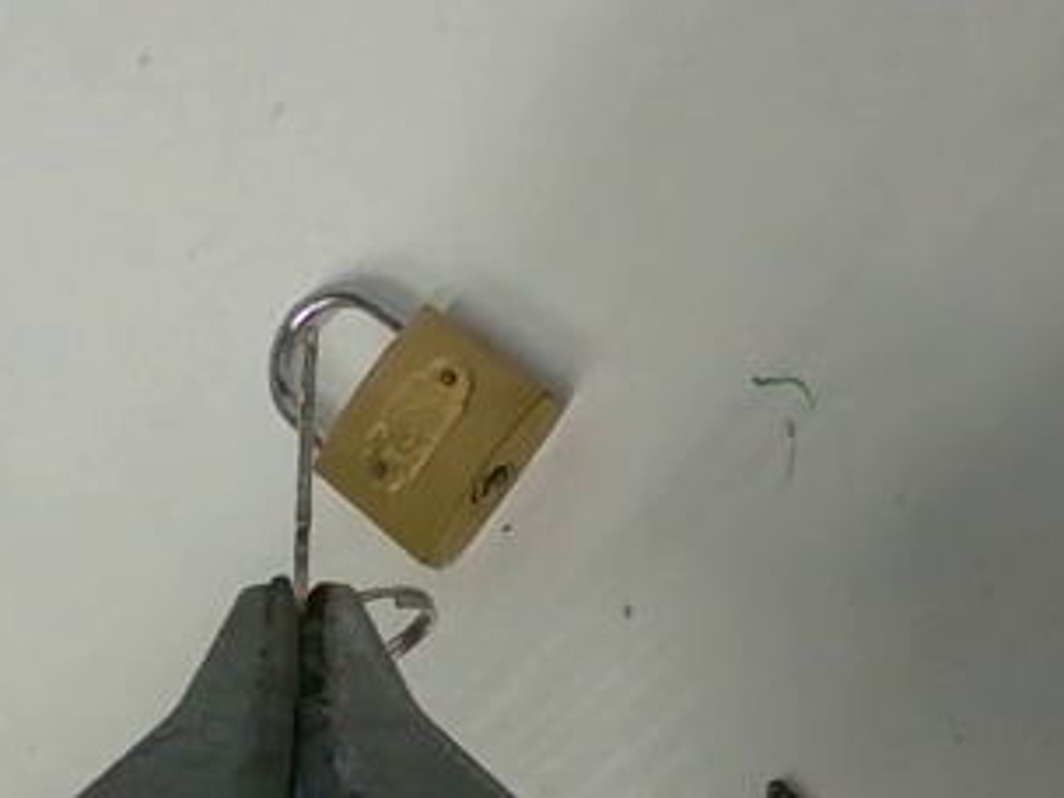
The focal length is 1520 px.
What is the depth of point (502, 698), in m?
0.26
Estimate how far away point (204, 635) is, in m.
0.29
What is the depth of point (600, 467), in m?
0.26
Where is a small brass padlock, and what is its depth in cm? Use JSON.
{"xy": [439, 428], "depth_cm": 26.1}
